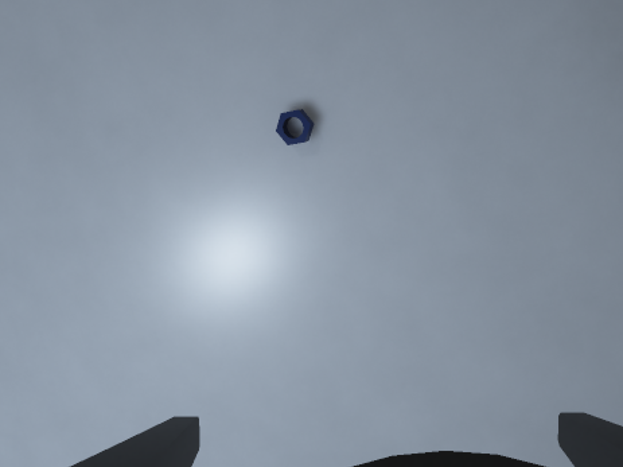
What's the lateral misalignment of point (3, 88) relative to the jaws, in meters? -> Should be 0.233 meters to the left.
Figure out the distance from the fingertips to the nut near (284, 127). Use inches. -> The gap is 9.2 inches.
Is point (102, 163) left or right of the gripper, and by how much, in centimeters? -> That's 16.8 centimeters to the left.
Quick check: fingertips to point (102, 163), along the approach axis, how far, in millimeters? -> Something like 241 millimeters.
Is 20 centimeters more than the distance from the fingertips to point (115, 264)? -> no
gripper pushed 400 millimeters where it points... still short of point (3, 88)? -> no
